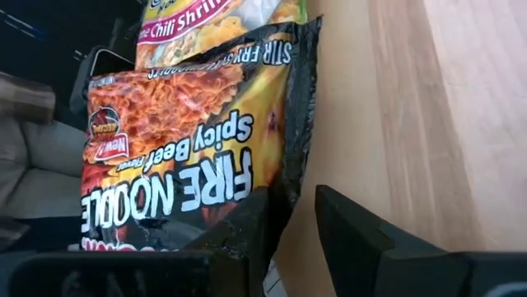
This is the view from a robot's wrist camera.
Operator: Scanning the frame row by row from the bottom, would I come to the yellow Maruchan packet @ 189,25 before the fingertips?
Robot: No.
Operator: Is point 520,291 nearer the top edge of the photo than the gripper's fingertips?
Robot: No.
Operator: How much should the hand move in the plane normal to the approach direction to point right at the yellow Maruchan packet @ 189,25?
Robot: It's 0.051m left and 0.068m up in the gripper's frame.
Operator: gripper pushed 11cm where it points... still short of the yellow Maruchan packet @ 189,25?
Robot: no
